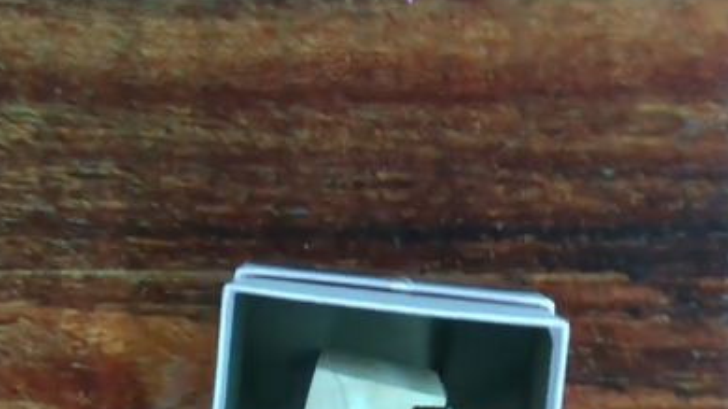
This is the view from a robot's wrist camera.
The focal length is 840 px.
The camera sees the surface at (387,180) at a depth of 17 in.
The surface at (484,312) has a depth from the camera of 14 in.
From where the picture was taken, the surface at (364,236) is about 17 in away.
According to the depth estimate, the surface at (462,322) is 17 in from the camera.
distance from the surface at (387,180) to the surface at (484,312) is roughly 4 in
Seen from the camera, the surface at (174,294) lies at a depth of 17 in.
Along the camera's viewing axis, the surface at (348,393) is 15 in out.
